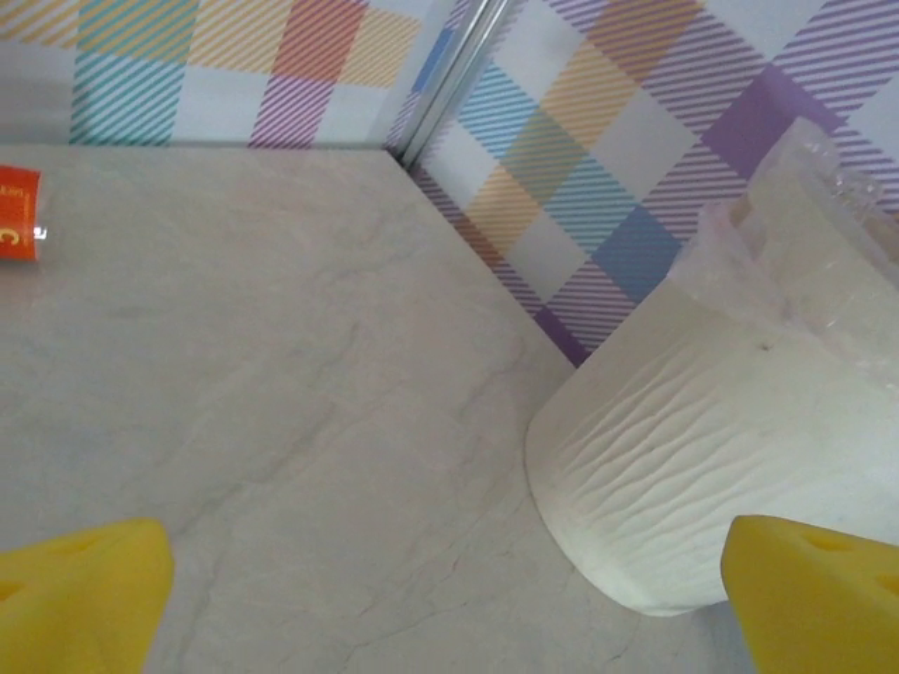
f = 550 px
Prompt: The orange label — how far ahead of the fingertips along the approach axis? (Unit: m) Return JSON.
Response: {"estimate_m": 0.281}

Prompt: For alignment with the orange label, is a rightward move of the end effector required? Return JSON.
Response: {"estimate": false}

